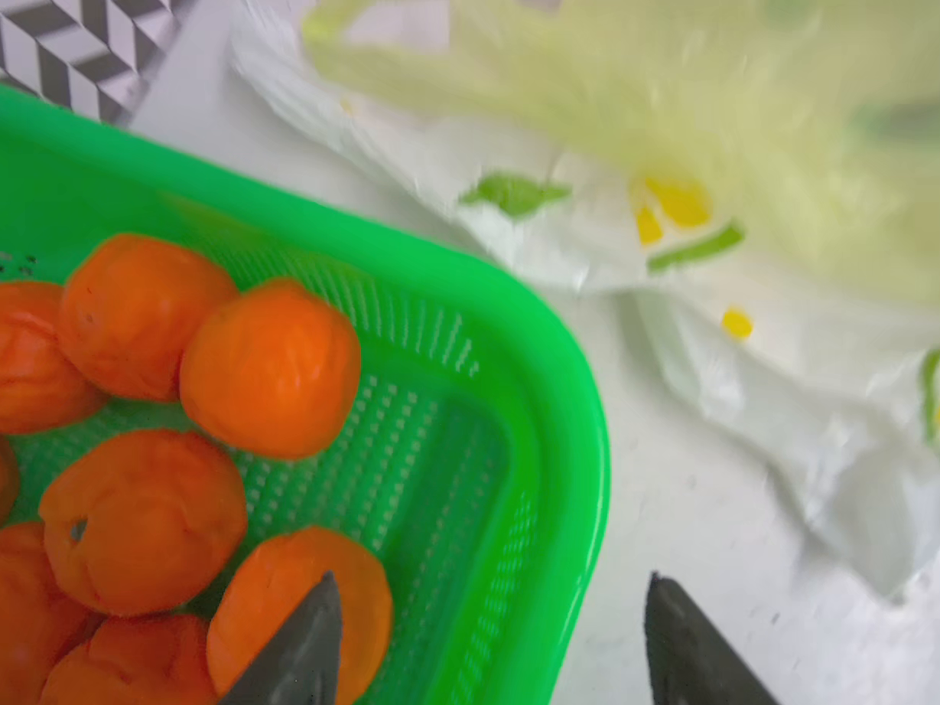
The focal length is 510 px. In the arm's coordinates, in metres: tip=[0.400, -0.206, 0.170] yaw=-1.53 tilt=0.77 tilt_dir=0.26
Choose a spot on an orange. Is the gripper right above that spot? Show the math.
Orange: pixel (269, 370)
Going straight down, the gripper lands at: (515, 527)
Error right in the image ≈ -0.090 m
Error up in the image ≈ 0.052 m
Image right, in the arm's axes = (cos(yaw), sin(yaw)) = (cos(-1.53), sin(-1.53)) = (0.041, -0.999)
Image up, in the arm's axes = (-sin(yaw), cos(yaw)) = (0.999, 0.041)
Move = error right * image right + error up * image up = -0.090 * (0.041, -0.999) + 0.052 * (0.999, 0.041) = (0.048, 0.092) m
Target = tip + move = (0.400, -0.206) + (0.048, 0.092) = (0.448, -0.114) m
Distance to move = sqrt(0.048^2 + 0.092^2) = 0.104 m
Lined up (within 0.02 m)? 0.104 >= 0.02, so no
